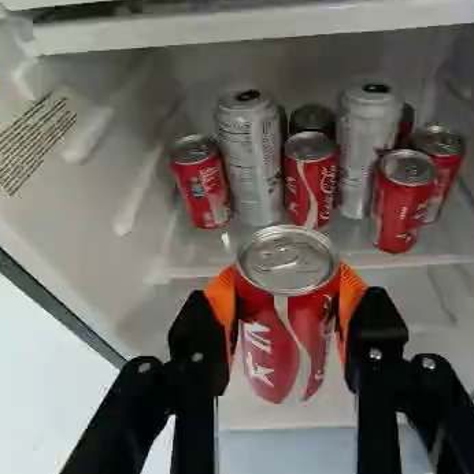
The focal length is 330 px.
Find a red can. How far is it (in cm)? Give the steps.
Location: (308, 151)
Opposite edges: (287, 180), (336, 180)
Size in the image = 336 - 287 = 49 px
Physical size ≈ 5.1 cm
Distance = focal length · physical size / size in the image = 330 · 5.1 / 49 = 34.3 cm
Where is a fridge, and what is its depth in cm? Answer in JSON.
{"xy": [34, 30], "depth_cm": 18.7}
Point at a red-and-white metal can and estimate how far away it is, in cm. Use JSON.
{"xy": [433, 140], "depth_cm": 33.3}
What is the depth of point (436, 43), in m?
0.431
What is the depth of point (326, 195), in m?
0.346
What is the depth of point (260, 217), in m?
0.365
